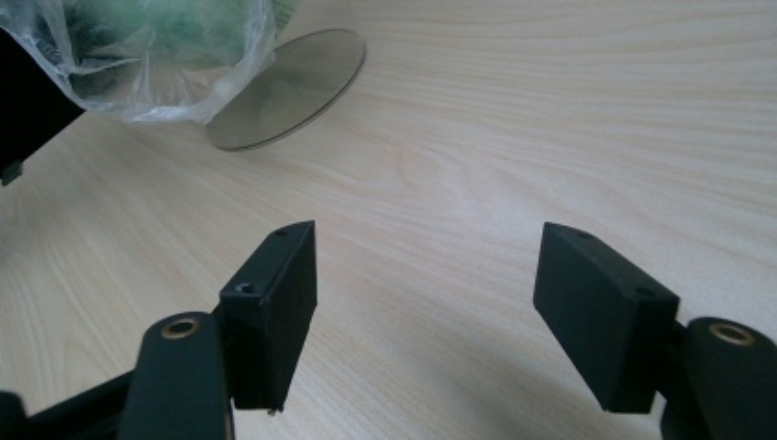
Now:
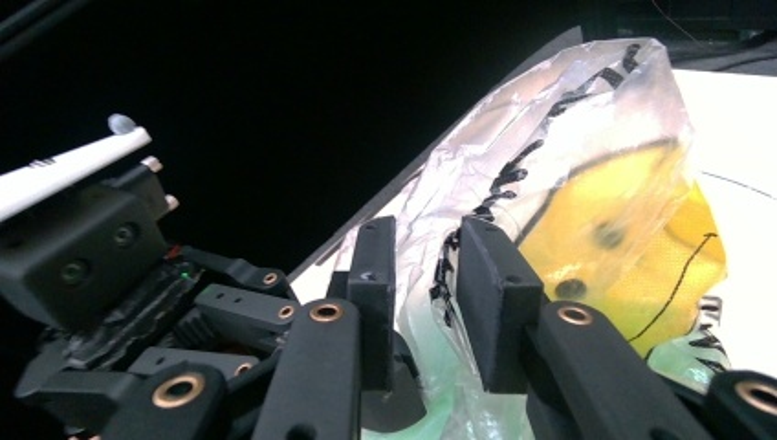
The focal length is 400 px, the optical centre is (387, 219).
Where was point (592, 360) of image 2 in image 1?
on the gripper
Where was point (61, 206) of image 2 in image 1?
out of view
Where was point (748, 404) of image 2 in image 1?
on the gripper
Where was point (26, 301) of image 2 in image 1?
out of view
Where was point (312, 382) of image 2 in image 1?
on the gripper
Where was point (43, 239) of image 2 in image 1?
out of view
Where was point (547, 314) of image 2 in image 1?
on the gripper
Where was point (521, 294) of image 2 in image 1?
on the gripper
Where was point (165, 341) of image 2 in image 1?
out of view
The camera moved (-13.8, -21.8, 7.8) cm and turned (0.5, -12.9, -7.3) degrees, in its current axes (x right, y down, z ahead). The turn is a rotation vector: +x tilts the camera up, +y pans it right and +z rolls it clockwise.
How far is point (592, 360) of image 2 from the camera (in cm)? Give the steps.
Match in image 1: it moves with the camera, so can't triangulate
Estimated depth ≈ 5.6 cm
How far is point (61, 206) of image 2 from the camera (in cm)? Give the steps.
Match in image 1: out of view, so can't triangulate
Estimated depth ≈ 13.9 cm
